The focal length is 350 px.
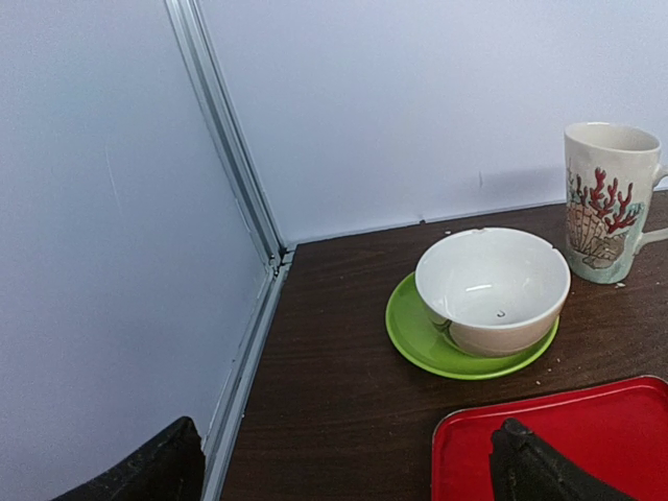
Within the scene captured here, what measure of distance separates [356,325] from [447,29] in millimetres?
355

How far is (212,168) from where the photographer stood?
1.298 feet

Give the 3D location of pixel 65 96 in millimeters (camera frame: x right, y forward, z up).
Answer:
(-205, 184, 121)

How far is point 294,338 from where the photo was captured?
0.336 meters

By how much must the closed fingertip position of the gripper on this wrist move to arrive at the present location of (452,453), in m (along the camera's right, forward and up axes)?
(0.072, 0.109, -0.075)

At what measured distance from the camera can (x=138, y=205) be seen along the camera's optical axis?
0.265 meters

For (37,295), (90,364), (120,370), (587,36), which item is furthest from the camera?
(587,36)

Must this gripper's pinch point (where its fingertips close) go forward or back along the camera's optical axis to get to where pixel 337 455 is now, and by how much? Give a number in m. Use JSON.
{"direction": "forward", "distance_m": 0.130}

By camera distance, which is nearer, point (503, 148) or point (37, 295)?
point (37, 295)

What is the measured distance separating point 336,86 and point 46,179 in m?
0.337

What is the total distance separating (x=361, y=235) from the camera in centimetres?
47.4

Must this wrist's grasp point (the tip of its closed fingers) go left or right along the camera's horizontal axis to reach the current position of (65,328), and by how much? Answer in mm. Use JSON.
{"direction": "left", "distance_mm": 178}

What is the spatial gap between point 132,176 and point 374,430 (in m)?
0.283

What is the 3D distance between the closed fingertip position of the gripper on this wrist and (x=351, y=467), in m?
0.149

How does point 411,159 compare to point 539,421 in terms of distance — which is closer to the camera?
point 539,421

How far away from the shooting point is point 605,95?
1.142 feet

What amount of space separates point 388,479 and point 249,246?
349 mm

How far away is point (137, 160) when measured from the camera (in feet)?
0.874

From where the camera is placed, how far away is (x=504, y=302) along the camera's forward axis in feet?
0.918

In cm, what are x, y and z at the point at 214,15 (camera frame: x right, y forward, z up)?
(-16.3, 35.3, 31.4)

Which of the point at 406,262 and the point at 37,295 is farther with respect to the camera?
the point at 406,262

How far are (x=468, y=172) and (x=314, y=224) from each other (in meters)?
0.230

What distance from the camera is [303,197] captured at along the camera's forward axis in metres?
0.488

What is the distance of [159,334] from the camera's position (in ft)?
0.866

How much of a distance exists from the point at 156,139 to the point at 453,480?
0.376 metres

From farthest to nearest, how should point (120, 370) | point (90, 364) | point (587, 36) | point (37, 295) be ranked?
point (587, 36)
point (120, 370)
point (90, 364)
point (37, 295)

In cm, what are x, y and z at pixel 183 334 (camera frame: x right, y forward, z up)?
(-14.6, 29.6, -6.8)
